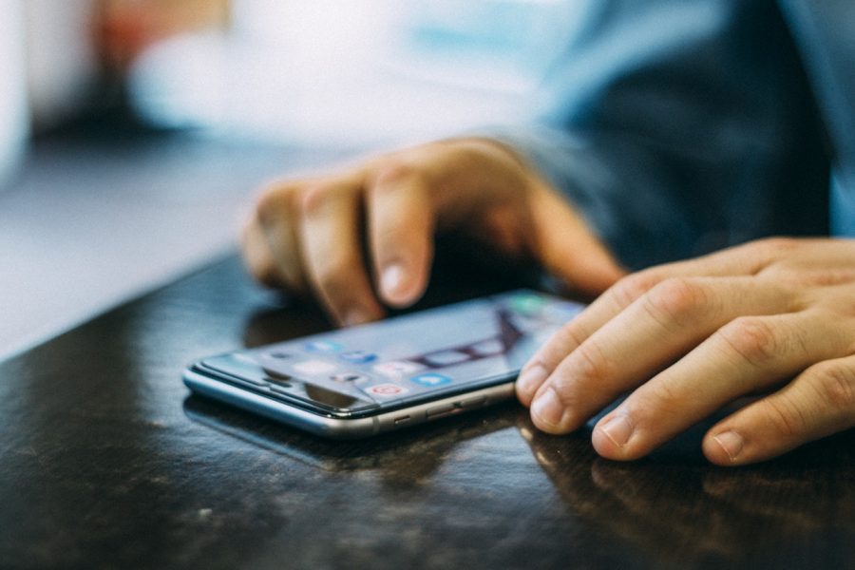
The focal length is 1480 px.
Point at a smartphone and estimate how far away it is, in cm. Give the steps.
Location: (389, 367)
Edge pixels: (195, 392), (582, 307)
Apparent span = √((582 - 195)² + (392 - 307)²) = 396 px
Actual span ≈ 12.3 cm
Distance from the camera = focal length · actual span / apparent span = 1480 · 12.3 / 396 = 46.0 cm
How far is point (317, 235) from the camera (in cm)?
57.7
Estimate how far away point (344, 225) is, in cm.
57.5
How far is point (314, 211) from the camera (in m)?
0.58
